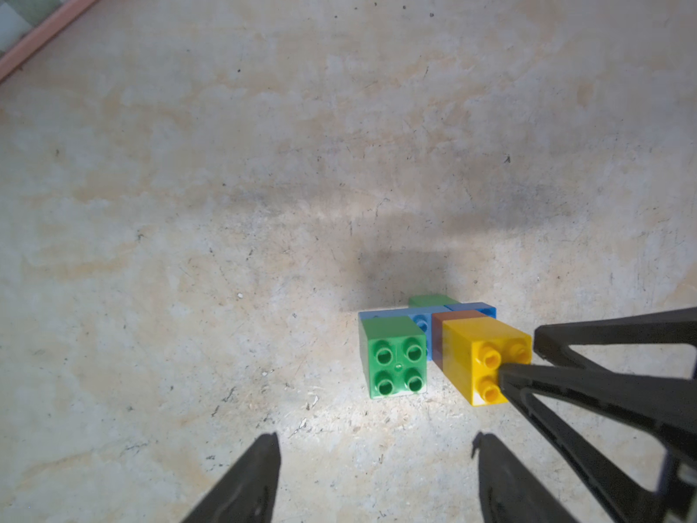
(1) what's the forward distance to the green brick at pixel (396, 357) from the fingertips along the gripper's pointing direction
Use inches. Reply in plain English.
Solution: Around 2 inches forward.
